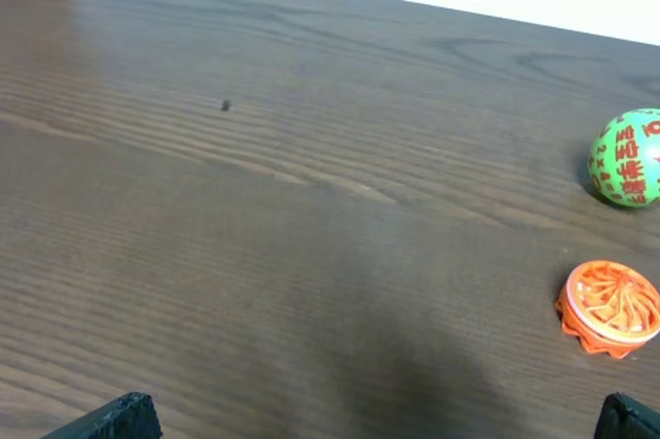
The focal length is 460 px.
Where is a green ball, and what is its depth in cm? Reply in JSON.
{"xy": [642, 162], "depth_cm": 29.1}
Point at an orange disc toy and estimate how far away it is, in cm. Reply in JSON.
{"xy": [610, 306], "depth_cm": 24.3}
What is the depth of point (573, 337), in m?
0.26
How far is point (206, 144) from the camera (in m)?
0.34
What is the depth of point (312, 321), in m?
0.25
